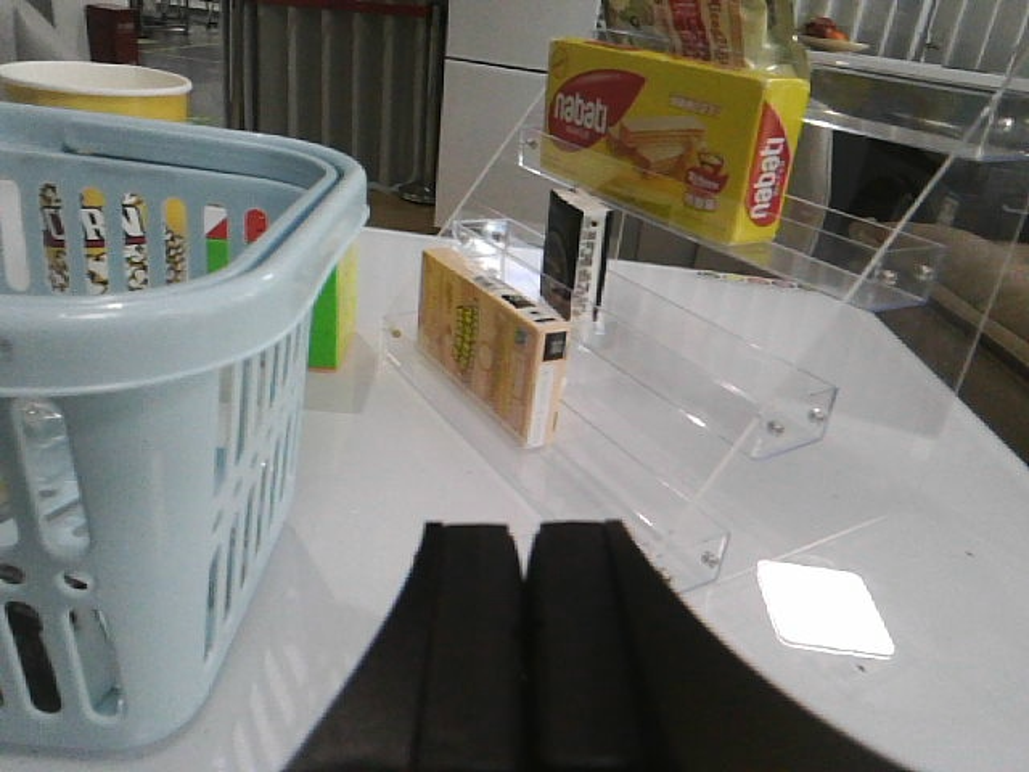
How wide should I open the fingers to get around the pale yellow box at pixel <684, 140> (millimeters)? Digits only. 92
Depth to the pale yellow box at pixel <684, 140>, please. Measure in millimeters. Digits only. 466
